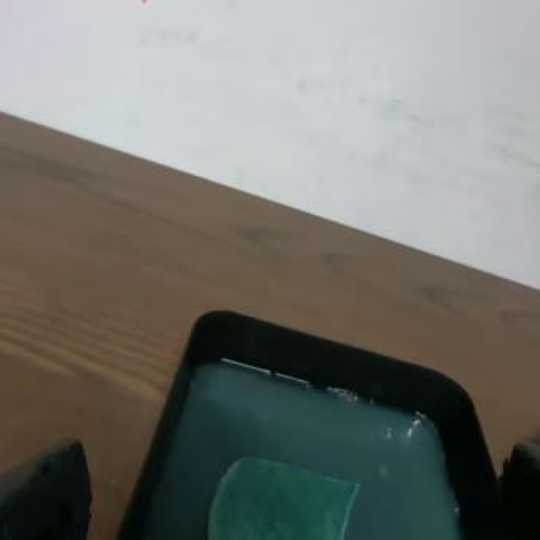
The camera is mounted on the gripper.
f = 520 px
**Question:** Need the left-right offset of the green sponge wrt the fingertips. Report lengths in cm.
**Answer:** left 0.7 cm

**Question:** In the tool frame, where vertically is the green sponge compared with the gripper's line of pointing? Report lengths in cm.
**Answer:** down 12.8 cm

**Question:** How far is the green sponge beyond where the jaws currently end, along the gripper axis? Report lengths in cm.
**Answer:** 10.2 cm

